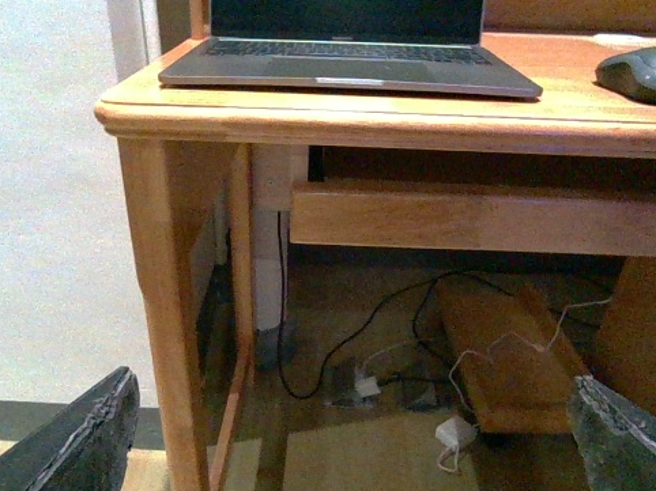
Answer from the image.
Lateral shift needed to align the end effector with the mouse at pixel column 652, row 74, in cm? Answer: The TCP must translate sideways to align with the mouse at pixel column 652, row 74, by 25.5 centimetres to the right.
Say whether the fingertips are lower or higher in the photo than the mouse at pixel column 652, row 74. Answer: In the photo, the fingertips appear lower than the mouse at pixel column 652, row 74.
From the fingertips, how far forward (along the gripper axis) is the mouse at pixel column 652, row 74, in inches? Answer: For the fingertips to be even with the mouse at pixel column 652, row 74, the arm must advance 13.9 inches.
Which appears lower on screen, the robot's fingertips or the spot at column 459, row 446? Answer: The spot at column 459, row 446 is lower in the picture.
